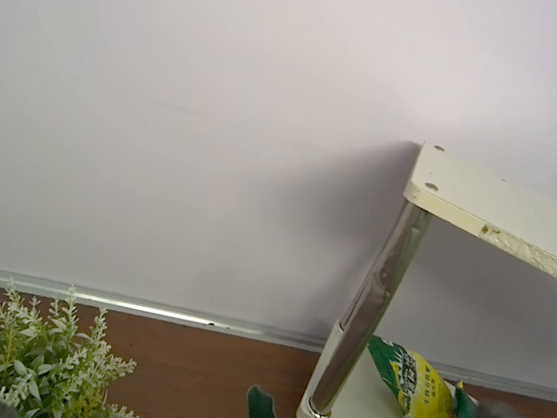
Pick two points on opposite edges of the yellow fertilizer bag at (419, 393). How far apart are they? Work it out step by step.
Real size ≈ 6.3 cm
Edge pixels: (404, 417), (435, 371)
Apparent size = √((435 - 404)² + (417 - 371)²) = 55 px
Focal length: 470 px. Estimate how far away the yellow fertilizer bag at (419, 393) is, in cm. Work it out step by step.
Distance = focal length × real size / apparent size = 470 × 6.3 / 55 = 53.8 cm
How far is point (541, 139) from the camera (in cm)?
61.5
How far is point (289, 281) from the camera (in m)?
0.68
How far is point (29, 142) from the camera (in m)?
0.58
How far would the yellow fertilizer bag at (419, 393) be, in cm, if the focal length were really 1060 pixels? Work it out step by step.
Distance = focal length × real size / apparent size = 1060 × 6.3 / 55 = 121.4 cm
